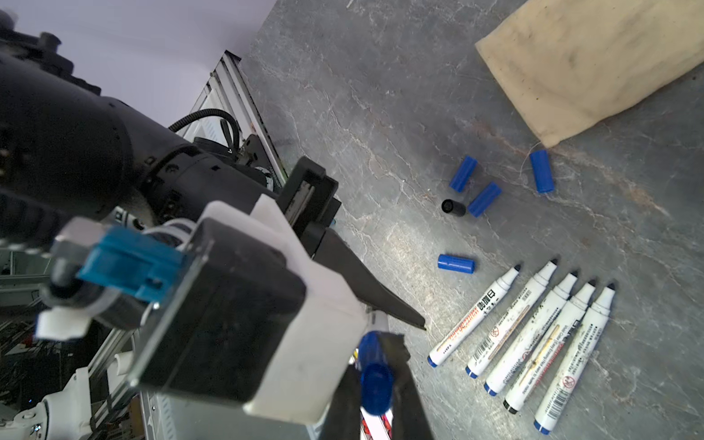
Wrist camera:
Let me know the depth of the point at (x=345, y=313). Answer in m. Return JSON.
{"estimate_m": 0.073}
So how far away from us is the point at (x=508, y=176) in this picture? Answer in m. Return JSON.
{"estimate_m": 0.280}
What's the 3D distance the point at (x=529, y=327) to the point at (x=638, y=135)? Answer in m. Return JSON.
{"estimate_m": 0.169}
Camera distance of the point at (x=529, y=327)? Answer in m. Return JSON.
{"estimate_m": 0.251}
How far away from the viewer does the point at (x=114, y=60) sit? Answer in m. Return JSON.
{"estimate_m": 0.562}
what depth is the point at (x=384, y=391) at
Answer in m. Return JSON.
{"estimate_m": 0.080}
